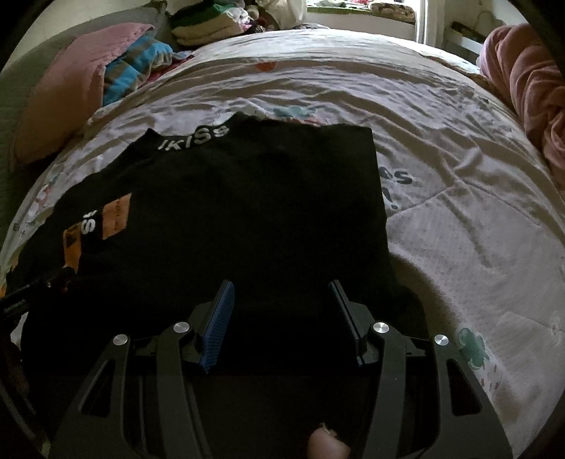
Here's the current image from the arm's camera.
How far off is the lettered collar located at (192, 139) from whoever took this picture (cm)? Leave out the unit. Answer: 22.0
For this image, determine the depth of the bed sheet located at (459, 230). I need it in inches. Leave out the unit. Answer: 5.1
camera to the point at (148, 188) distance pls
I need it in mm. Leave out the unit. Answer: 184
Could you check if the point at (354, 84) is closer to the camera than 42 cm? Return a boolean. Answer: true
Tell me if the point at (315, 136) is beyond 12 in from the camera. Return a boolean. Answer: false
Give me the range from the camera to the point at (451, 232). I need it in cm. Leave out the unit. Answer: 13.1
